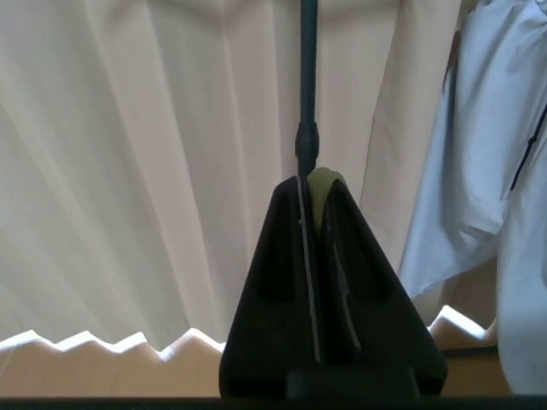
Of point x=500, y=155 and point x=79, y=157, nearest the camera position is point x=500, y=155.
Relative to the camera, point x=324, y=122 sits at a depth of 28.7 inches.
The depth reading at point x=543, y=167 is 21.1 inches.
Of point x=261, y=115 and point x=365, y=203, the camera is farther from point x=365, y=203.
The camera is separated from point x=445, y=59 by 21.7 inches.
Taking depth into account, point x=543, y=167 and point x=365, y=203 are 13.6 inches apart.
